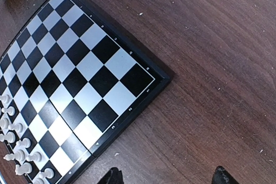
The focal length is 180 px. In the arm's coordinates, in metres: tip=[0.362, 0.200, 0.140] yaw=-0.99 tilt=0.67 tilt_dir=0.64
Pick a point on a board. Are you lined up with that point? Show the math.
Board: pixel (72, 77)
Spot straight below the gripper: (171, 149)
Offset right in the image ≈ -0.135 m
Offset up in the image ≈ 0.093 m
Image right, in the arm's axes = (cos(yaw), sin(yaw)) = (cos(-0.99), sin(-0.99)) = (0.549, -0.836)
Image up, in the arm's axes = (-sin(yaw), cos(yaw)) = (0.836, 0.549)
Move = offset right × image right + offset up × image up = -0.135 × (0.549, -0.836) + 0.093 × (0.836, 0.549) = (0.004, 0.164) m
Goal = tip + move = (0.362, 0.200) + (0.004, 0.164) = (0.366, 0.364) m
Distance to move = √(0.004² + 0.164²) = 0.164 m
Lined up (within 0.02 m)? 0.164 ≥ 0.02, so no
